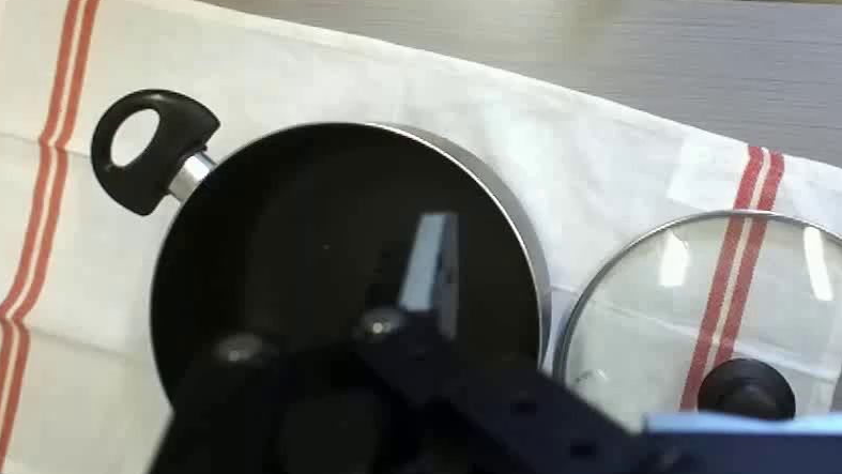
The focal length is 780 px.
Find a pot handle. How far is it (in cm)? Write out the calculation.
Pixel: (136, 183)
Edges: (110, 195), (192, 99)
Size in the image = √((192 - 110)² + (195 - 99)²) = 126 px
Physical size ≈ 7.9 cm
Distance = focal length × physical size / size in the image = 780 × 7.9 / 126 = 48.9 cm
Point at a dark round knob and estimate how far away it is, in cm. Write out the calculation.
Pixel: (745, 388)
Edges: (703, 381), (792, 394)
Size in the image = √((792 - 703)² + (394 - 381)²) = 90 px
Physical size ≈ 5.5 cm
Distance = focal length × physical size / size in the image = 780 × 5.5 / 90 = 47.7 cm
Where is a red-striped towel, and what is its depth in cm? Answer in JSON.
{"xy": [41, 402], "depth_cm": 62.4}
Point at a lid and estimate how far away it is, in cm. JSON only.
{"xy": [725, 322], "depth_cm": 53.6}
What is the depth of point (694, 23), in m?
0.528
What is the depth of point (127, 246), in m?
0.605
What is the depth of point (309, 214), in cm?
54.5
